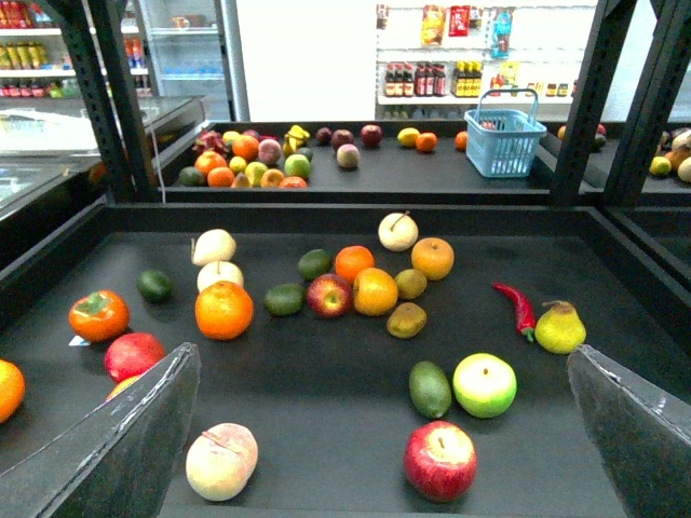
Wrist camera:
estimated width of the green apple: 8.6 centimeters
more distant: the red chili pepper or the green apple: the red chili pepper
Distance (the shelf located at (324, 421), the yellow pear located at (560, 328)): 39.9 centimeters
